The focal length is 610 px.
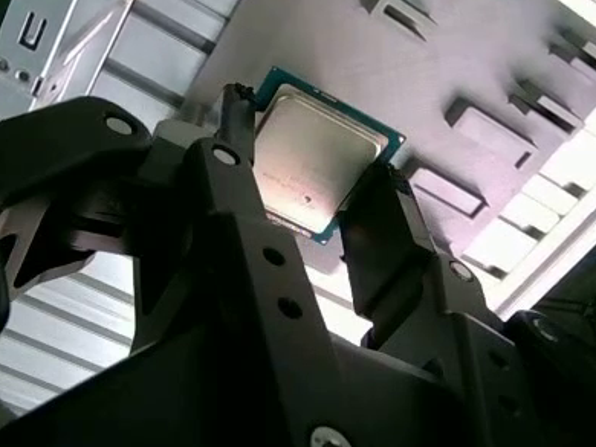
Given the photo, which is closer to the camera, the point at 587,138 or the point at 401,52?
the point at 401,52

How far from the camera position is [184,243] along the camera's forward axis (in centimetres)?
10.6

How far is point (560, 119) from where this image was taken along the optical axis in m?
0.365

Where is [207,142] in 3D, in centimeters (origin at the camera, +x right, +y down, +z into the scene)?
(-1.8, -1.6, 11.6)

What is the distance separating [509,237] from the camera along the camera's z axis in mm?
436

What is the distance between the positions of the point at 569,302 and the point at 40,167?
1.582m

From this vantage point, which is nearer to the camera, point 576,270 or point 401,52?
point 401,52

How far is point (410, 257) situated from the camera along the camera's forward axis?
12.8cm

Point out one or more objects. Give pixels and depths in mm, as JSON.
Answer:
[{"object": "cpu", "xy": [310, 156], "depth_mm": 154}, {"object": "grey fixture plate", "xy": [390, 49], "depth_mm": 352}]

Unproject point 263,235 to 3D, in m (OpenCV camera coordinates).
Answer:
(-0.005, 0.002, 0.092)

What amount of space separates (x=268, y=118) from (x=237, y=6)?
216mm

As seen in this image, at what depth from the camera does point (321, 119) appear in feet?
0.491

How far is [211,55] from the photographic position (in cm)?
35.0

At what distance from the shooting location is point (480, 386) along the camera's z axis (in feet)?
0.290

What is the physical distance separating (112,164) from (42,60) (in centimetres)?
9.7

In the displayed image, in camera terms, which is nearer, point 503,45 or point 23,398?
point 503,45

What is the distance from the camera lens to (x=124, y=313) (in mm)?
459

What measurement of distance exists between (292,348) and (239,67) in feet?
0.990
